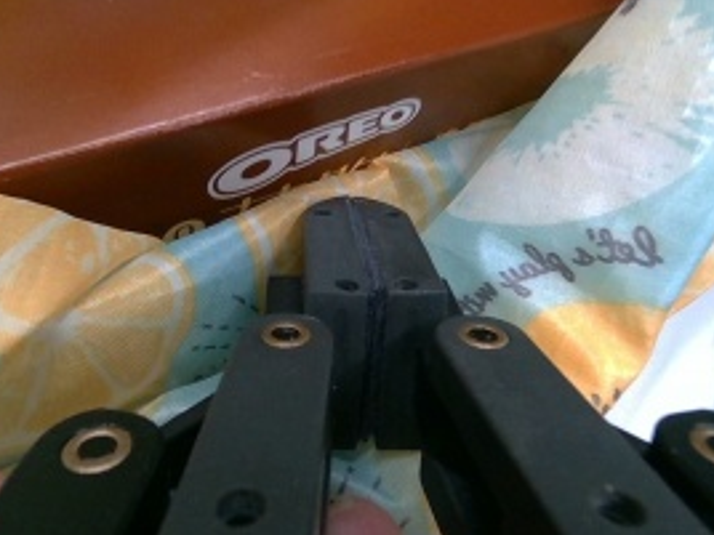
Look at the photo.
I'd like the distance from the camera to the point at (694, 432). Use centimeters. 6 centimetres.
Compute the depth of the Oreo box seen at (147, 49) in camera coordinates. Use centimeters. 12 centimetres.
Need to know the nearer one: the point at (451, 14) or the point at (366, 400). The point at (366, 400).
